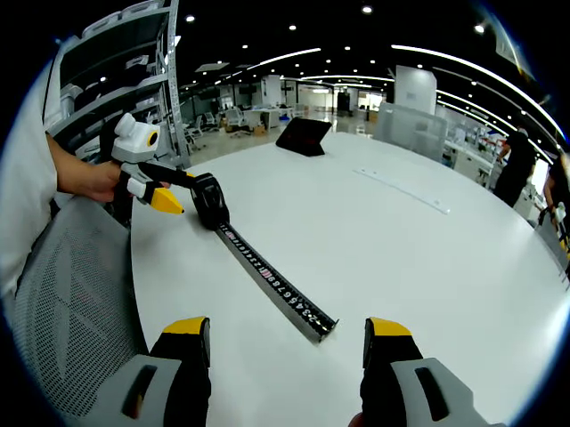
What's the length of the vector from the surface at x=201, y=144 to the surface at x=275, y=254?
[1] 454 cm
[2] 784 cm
[1] 454 cm

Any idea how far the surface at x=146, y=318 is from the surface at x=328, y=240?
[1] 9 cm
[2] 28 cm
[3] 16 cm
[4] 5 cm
[2] 28 cm

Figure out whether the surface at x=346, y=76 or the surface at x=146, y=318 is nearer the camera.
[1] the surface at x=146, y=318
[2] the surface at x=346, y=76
[1] the surface at x=146, y=318

